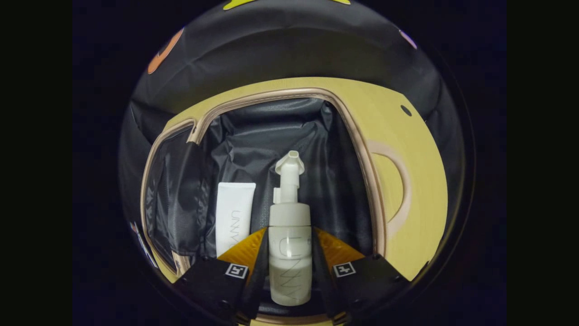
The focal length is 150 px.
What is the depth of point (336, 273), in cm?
6.2
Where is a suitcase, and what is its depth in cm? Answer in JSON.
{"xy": [271, 94], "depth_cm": 23.1}
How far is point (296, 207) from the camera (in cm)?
12.9
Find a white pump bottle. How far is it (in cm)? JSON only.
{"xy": [289, 258], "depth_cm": 10.3}
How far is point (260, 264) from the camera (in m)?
0.080
